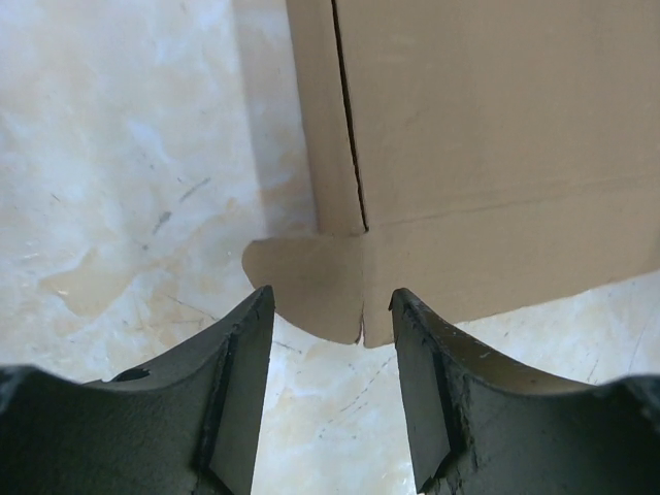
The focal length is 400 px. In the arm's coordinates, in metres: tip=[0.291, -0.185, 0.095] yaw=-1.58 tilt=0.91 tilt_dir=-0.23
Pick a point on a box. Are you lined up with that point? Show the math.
Box: at (482, 133)
Going straight down, the gripper lands at: (301, 283)
Offset right in the image ≈ 0.069 m
Offset up in the image ≈ 0.071 m
Image right, in the arm's axes = (cos(yaw), sin(yaw)) = (cos(-1.58), sin(-1.58)) = (-0.009, -1.000)
Image up, in the arm's axes = (-sin(yaw), cos(yaw)) = (1.000, -0.009)
Move = offset right · image right + offset up · image up = 0.069 · (-0.009, -1.000) + 0.071 · (1.000, -0.009) = (0.070, -0.070) m
Target = tip + move = (0.291, -0.185) + (0.070, -0.070) = (0.361, -0.255) m
Length of the move = √(0.070² + (-0.070)²) = 0.099 m
Lined up (within 0.02 m)? 0.099 ≥ 0.02, so no
